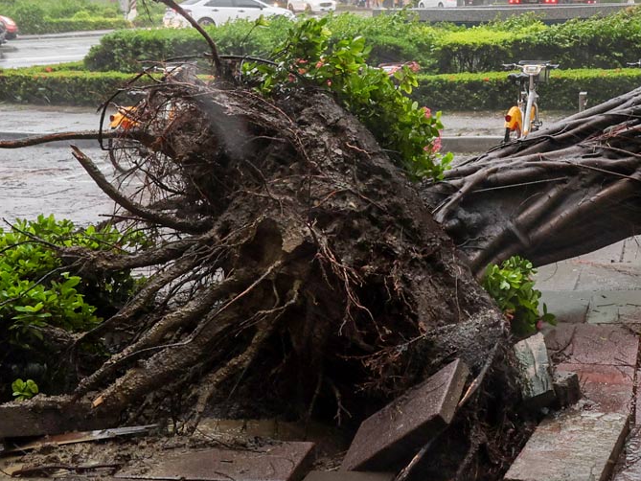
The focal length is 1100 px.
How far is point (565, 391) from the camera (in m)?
4.46
